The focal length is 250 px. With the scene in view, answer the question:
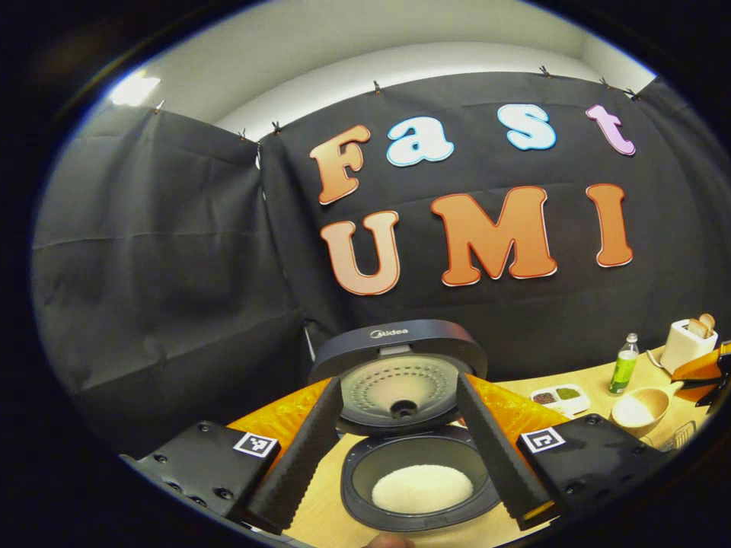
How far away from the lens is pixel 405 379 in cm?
29.2

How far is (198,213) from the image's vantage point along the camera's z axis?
707mm

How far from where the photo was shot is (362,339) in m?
0.251

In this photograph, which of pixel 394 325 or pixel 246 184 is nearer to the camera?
pixel 394 325

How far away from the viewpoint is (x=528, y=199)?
0.574m

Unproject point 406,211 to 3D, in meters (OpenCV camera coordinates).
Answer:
(0.136, -0.241, 0.785)

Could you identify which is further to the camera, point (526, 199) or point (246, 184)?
point (246, 184)

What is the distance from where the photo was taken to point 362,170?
869mm

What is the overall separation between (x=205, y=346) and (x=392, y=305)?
0.673 metres

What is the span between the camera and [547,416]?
68 millimetres

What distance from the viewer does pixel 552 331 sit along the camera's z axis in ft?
1.933

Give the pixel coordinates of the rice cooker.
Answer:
(418, 487)

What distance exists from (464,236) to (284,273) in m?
0.810

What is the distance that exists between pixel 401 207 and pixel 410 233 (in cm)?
10.7

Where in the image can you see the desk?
(589, 383)

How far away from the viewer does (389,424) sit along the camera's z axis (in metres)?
0.341

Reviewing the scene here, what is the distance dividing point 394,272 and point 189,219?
0.774 metres

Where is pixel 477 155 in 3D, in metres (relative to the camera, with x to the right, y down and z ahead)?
(0.347, -0.440, 0.639)
